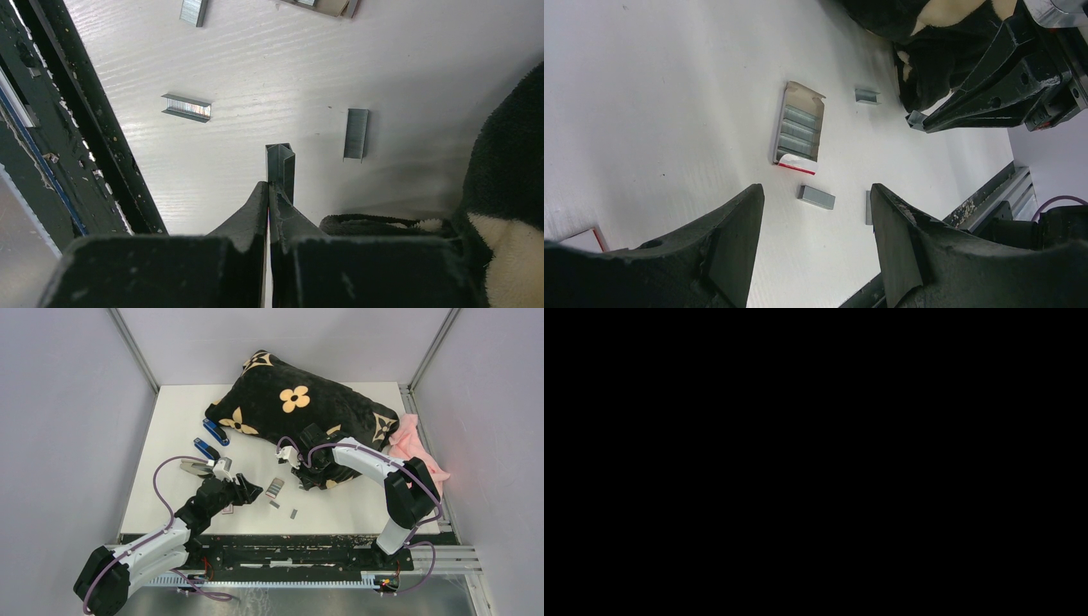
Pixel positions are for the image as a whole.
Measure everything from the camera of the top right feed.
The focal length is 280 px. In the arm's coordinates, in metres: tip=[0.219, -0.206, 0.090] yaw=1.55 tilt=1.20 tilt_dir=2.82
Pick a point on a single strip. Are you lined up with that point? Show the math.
Single strip: at (816, 197)
Where the gripper would land if lowered vertically: (751, 197)
Gap right in the image ≈ 0.060 m
Gap up in the image ≈ 0.002 m
Image right, in the arm's axes = (cos(yaw), sin(yaw)) = (cos(1.55), sin(1.55)) = (0.021, 1.000)
Image up, in the arm's axes = (-sin(yaw), cos(yaw)) = (-1.000, 0.021)
Move = gap right × image right + gap up × image up = 0.060 × (0.021, 1.000) + 0.002 × (-1.000, 0.021) = (-0.001, 0.060) m
New position = tip + move = (0.219, -0.206) + (-0.001, 0.060) = (0.218, -0.146) m
Distance to move = √((-0.001)² + 0.060²) = 0.060 m
Lined up (within 0.02 m)? 0.060 ≥ 0.02, so no
